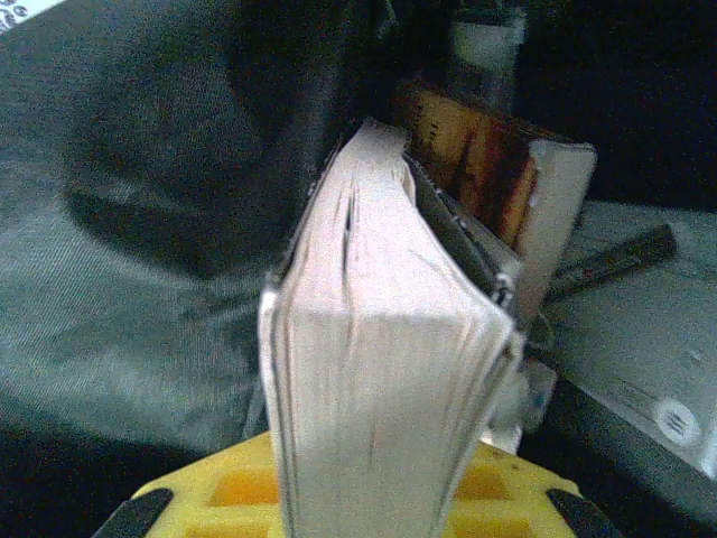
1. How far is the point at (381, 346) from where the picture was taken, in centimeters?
Its depth is about 4.8 cm.
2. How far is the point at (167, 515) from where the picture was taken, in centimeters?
Maybe 5.8 cm.
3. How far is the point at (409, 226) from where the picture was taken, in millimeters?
About 63 mm.
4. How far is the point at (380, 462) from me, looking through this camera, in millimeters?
52 mm.
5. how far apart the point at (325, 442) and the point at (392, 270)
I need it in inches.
The distance is about 0.9 in.
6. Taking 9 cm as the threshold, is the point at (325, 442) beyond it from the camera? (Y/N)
N
